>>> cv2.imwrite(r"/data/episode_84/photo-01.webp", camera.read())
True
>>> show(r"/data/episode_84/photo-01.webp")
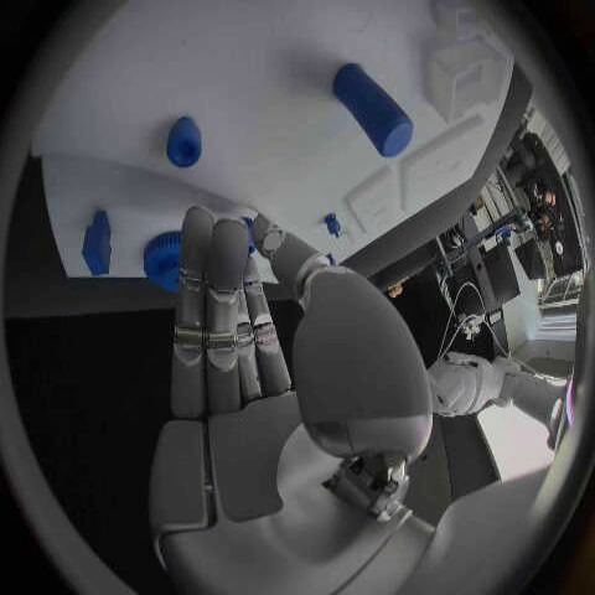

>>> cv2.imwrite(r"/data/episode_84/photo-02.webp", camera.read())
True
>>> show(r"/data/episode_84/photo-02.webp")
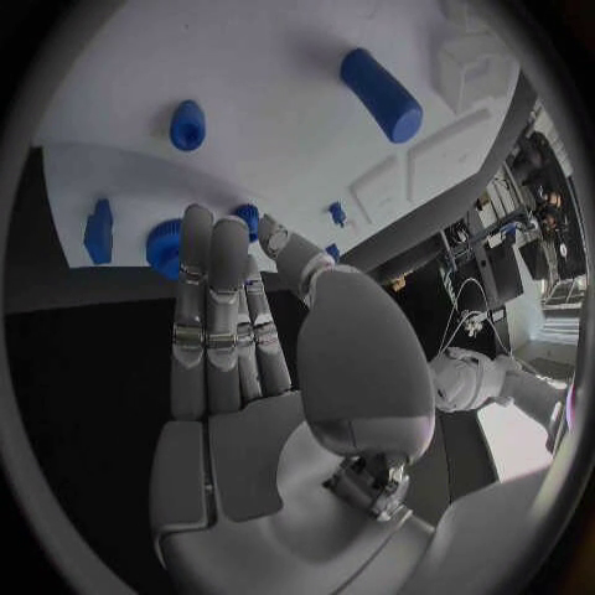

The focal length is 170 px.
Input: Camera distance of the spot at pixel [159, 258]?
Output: about 11.1cm
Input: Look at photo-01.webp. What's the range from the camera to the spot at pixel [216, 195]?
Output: about 9.8cm
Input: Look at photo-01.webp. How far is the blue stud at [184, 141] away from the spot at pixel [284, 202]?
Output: about 9.5cm
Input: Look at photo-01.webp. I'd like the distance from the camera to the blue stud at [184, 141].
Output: about 4.2cm
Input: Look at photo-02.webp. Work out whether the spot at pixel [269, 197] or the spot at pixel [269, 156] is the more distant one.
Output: the spot at pixel [269, 197]
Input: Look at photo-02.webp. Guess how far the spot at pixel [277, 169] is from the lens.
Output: about 10.2cm
